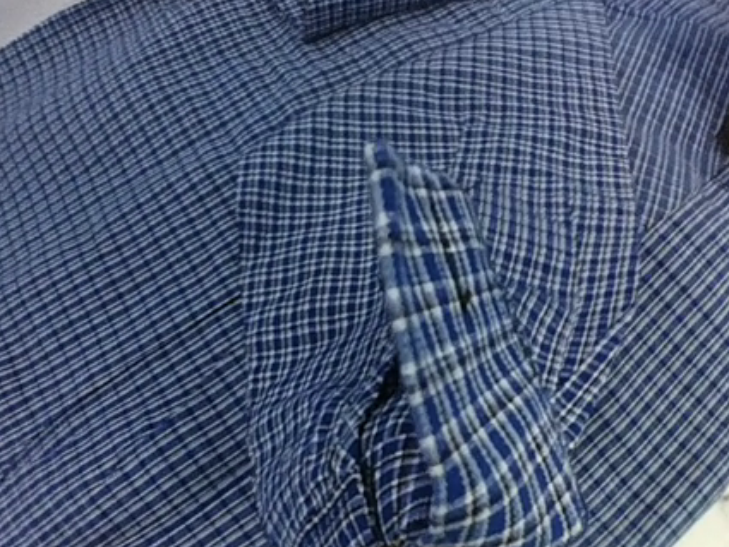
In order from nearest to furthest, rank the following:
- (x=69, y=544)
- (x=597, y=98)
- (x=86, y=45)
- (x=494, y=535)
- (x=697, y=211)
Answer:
(x=494, y=535)
(x=69, y=544)
(x=697, y=211)
(x=597, y=98)
(x=86, y=45)

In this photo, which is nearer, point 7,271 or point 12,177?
point 7,271

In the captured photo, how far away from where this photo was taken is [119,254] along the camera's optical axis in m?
0.254

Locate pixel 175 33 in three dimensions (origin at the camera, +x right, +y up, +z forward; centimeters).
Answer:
(-10.7, 13.3, 29.4)

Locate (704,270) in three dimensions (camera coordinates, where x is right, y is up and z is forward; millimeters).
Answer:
(145, 1, 219)

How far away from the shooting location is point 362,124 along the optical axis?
10.28 inches

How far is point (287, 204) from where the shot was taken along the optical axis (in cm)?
24.8

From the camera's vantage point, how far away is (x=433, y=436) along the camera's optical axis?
101 mm

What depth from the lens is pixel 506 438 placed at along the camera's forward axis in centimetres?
11.4

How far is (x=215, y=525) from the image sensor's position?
20.1 centimetres

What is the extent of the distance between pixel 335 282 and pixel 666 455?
0.147 metres

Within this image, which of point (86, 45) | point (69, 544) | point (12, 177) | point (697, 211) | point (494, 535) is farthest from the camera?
point (86, 45)

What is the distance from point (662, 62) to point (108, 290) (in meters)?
0.301

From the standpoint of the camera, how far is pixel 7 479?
0.717 ft

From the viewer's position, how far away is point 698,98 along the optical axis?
25.5 cm

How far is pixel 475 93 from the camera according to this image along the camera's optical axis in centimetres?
26.3

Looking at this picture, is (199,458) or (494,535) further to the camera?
(199,458)

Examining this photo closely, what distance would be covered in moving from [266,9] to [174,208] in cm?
13.0

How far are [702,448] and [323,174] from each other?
0.644ft

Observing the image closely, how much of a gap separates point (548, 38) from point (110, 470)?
29.1 cm

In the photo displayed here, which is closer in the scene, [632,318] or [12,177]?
[632,318]

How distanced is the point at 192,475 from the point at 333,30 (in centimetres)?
22.9

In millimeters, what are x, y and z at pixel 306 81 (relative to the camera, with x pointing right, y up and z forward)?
(-30, 96, 279)
